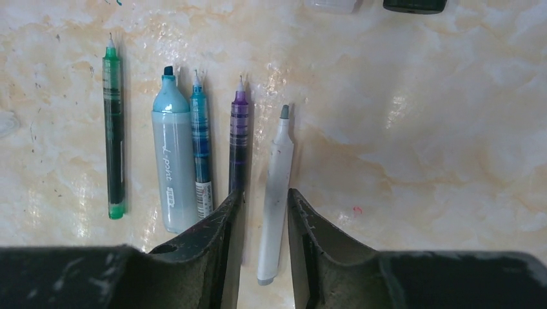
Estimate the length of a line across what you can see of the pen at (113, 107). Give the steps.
Physical size ≈ 12.1 cm
Edge pixels: (110, 37), (118, 218)
Size in the image = sqrt((118 - 110)^2 + (218 - 37)^2) = 181 px
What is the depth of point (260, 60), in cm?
14.6
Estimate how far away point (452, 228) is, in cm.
14.3
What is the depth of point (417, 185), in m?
0.142
